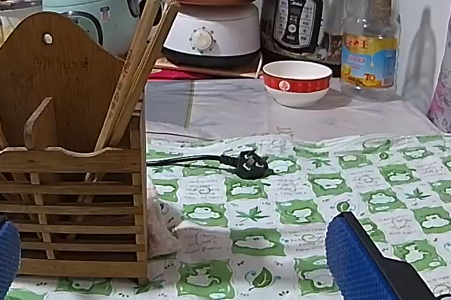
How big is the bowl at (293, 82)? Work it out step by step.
Physical size ≈ 10.9 cm
Edges: (264, 83), (329, 83)
Size in pixels = 329 − 264 = 65 px
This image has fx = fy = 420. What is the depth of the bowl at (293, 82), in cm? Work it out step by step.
Depth = focal length × physical size / size in pixels = 420 × 10.9 / 65 = 70.4 cm
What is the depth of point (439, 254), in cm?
29.8
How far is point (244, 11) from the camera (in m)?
0.860
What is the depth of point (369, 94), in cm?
70.1
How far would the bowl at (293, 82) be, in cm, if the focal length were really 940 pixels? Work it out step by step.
Depth = focal length × physical size / size in pixels = 940 × 10.9 / 65 = 157.6 cm
